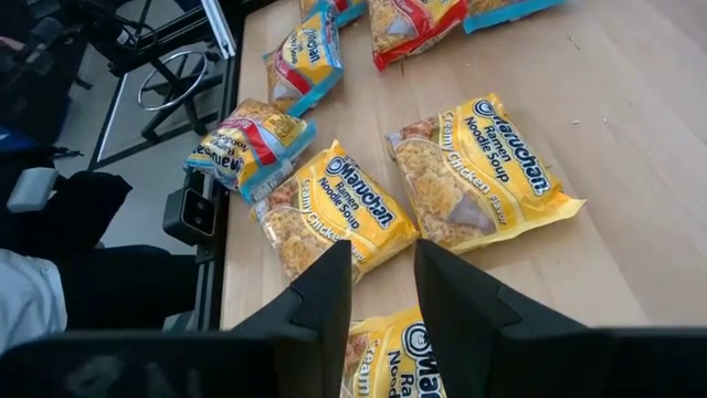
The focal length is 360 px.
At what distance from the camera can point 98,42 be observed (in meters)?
0.67

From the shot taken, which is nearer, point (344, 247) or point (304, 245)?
point (344, 247)

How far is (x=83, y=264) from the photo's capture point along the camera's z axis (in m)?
0.69

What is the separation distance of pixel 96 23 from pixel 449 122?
2.266 feet

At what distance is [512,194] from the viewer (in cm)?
27.3

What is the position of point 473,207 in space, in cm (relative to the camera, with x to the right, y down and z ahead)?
(9.3, 0.6, 27.4)

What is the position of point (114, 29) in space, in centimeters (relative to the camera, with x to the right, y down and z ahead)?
(-44.7, -32.1, 67.2)

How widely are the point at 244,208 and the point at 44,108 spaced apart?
3.03m

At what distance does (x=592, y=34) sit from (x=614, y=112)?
4.04 inches

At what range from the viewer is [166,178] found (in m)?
1.82

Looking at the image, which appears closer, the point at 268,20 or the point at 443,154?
the point at 443,154

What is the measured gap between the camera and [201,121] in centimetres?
191.8

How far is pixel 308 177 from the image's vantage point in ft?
1.17

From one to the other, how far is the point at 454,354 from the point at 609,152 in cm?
29.1

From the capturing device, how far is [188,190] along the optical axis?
367 millimetres

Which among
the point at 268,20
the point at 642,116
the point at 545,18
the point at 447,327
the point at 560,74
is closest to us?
the point at 447,327

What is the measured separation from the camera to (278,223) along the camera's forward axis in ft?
1.09

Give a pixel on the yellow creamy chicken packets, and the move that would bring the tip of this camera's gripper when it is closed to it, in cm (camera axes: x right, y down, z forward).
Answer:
[479, 176], offset (9.0, -3.7, 17.2)
